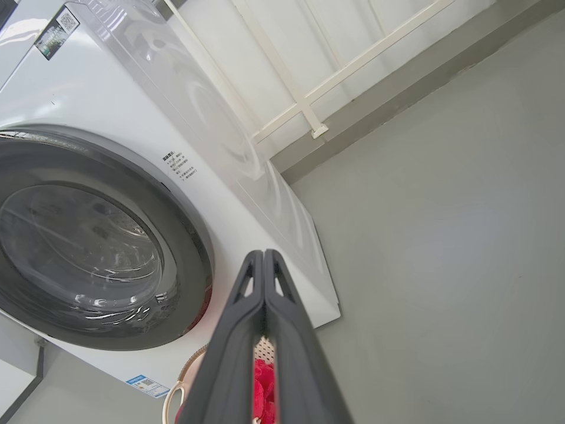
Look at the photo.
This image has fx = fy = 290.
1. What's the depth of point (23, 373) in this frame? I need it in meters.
About 1.496 m.
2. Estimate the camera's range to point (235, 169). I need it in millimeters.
About 563 mm.
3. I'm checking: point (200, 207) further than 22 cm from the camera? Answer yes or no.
Yes.
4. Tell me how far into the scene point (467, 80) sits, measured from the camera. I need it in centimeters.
About 114.1 cm.
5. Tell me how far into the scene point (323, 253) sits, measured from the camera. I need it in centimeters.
About 88.5 cm.
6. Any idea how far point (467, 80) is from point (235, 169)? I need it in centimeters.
About 103.5 cm.
